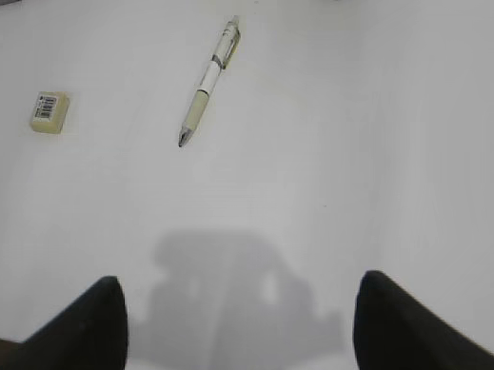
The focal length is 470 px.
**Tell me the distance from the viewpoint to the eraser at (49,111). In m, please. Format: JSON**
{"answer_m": 0.367}

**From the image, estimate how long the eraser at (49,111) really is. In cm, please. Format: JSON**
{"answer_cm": 3.4}

